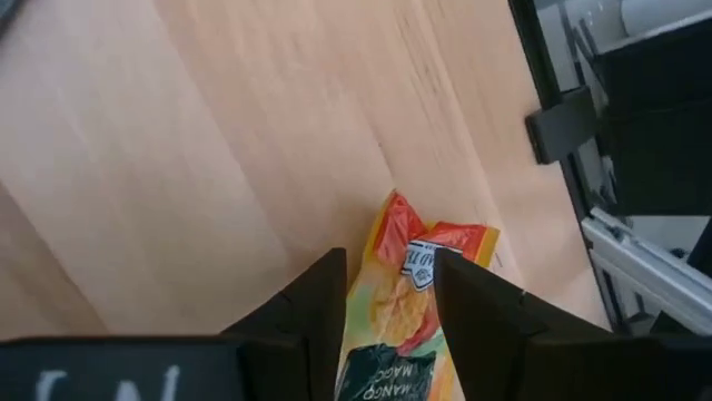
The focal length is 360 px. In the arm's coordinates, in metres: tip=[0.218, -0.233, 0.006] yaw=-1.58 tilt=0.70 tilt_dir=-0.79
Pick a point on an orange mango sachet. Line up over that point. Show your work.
Orange mango sachet: pixel (412, 301)
Where the gripper would land: (392, 266)
Error right in the image ~ 0.010 m
Error up in the image ~ -0.012 m
Image right, in the arm's axes = (cos(yaw), sin(yaw)) = (cos(-1.58), sin(-1.58)) = (-0.009, -1.000)
Image up, in the arm's axes = (-sin(yaw), cos(yaw)) = (1.000, -0.009)
Move = error right * image right + error up * image up = 0.010 * (-0.009, -1.000) + (-0.012) * (1.000, -0.009) = (-0.012, -0.010) m
New position = tip + move = (0.218, -0.233) + (-0.012, -0.010) = (0.206, -0.243) m
Distance to move = sqrt((-0.012)**2 + (-0.010)**2) = 0.016 m
Lined up to begin with (within 0.02 m)? 0.016 < 0.02, so yes
